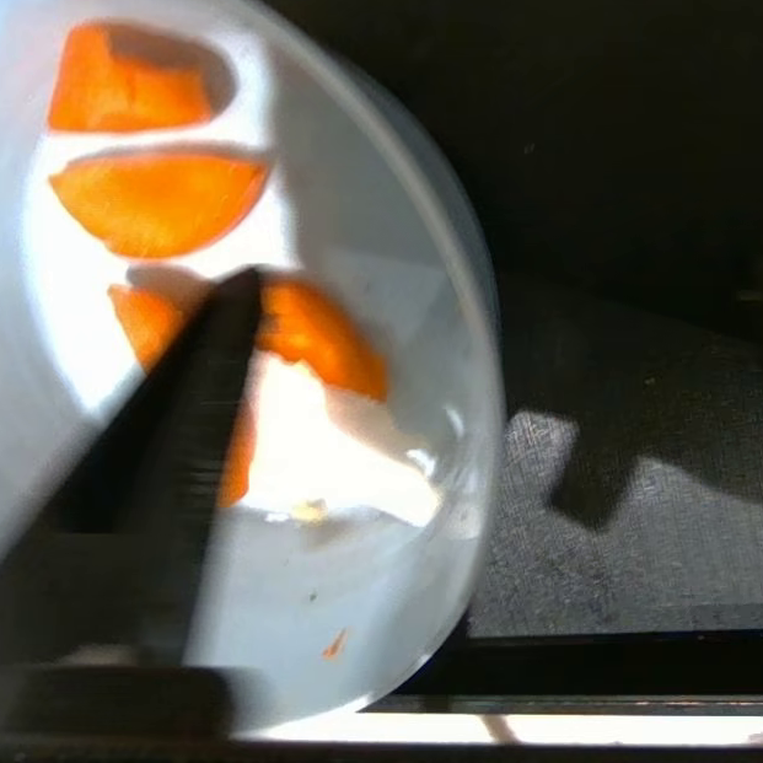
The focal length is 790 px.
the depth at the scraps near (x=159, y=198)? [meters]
Roughly 0.13 m.
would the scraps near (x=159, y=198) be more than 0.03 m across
No.
